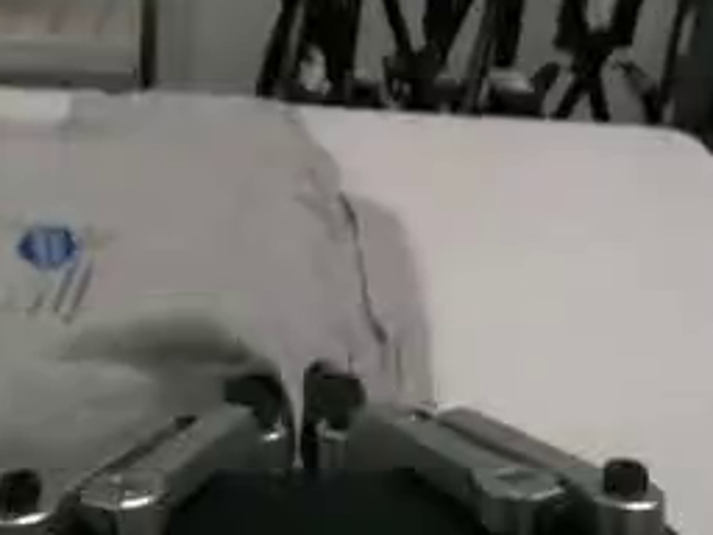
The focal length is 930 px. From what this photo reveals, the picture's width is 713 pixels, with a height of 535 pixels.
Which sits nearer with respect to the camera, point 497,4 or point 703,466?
point 703,466

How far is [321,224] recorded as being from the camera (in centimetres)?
57.9

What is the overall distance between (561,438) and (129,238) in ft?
0.880

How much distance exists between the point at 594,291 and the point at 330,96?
0.718 m

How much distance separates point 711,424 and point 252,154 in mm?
354

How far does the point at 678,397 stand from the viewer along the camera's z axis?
47.4cm

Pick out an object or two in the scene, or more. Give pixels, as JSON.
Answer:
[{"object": "hem", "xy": [207, 349]}]

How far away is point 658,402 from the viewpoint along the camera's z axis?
1.533ft

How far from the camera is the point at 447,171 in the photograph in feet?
2.285

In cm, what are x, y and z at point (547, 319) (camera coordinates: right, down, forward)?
(10.4, 2.7, 52.6)

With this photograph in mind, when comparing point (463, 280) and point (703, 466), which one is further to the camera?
point (463, 280)

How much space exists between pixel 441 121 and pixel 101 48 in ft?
1.690

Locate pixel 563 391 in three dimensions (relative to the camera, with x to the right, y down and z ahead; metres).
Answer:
(0.099, 0.059, 0.465)

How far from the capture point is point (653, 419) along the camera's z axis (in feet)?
1.494

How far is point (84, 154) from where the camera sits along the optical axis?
0.641m

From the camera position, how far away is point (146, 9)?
3.276 ft

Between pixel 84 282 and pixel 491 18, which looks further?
pixel 491 18

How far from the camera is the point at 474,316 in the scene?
520mm
